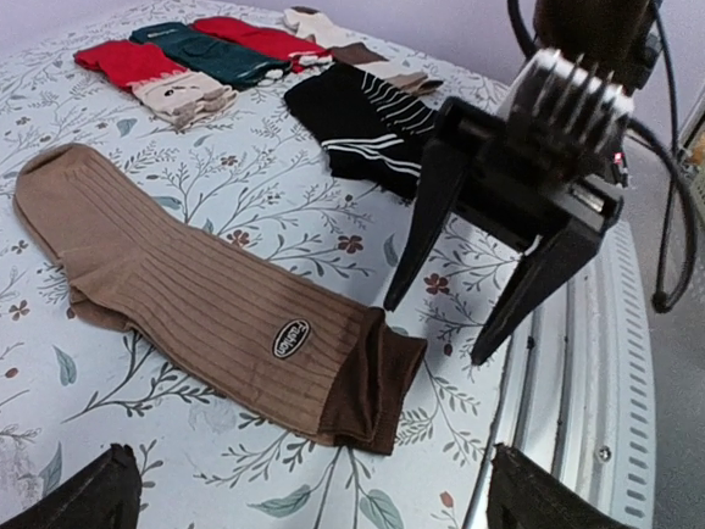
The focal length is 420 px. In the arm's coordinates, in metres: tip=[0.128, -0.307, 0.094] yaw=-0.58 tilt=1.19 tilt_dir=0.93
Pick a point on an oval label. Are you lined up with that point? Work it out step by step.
Oval label: pixel (294, 333)
Spot straight below the gripper: (282, 520)
Error right in the picture ≈ 0.002 m
Error up in the picture ≈ 0.095 m
Picture right, in the arm's axes = (cos(yaw), sin(yaw)) = (cos(-0.58), sin(-0.58)) = (0.836, -0.548)
Picture up, in the arm's axes = (-sin(yaw), cos(yaw)) = (0.548, 0.836)
Move = error right · picture right + error up · picture up = 0.002 · (0.836, -0.548) + 0.095 · (0.548, 0.836) = (0.054, 0.078) m
Goal = tip + move = (0.128, -0.307) + (0.054, 0.078) = (0.182, -0.229) m
Distance to move = √(0.054² + 0.078²) = 0.095 m
Lined up (within 0.02 m)? 0.095 ≥ 0.02, so no
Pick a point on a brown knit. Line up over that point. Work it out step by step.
Brown knit: pixel (212, 305)
Spot straight below the gripper: (282, 520)
Error right in the picture ≈ -0.042 m
Error up in the picture ≈ 0.109 m
Picture right, in the arm's axes = (cos(yaw), sin(yaw)) = (cos(-0.58), sin(-0.58)) = (0.836, -0.548)
Picture up, in the arm's axes = (-sin(yaw), cos(yaw)) = (0.548, 0.836)
Move = error right · picture right + error up · picture up = -0.042 · (0.836, -0.548) + 0.109 · (0.548, 0.836) = (0.025, 0.114) m
Goal = tip + move = (0.128, -0.307) + (0.025, 0.114) = (0.153, -0.193) m
Distance to move = √(0.025² + 0.114²) = 0.117 m
Lined up before moving (within 0.02 m)? 0.117 ≥ 0.02, so no
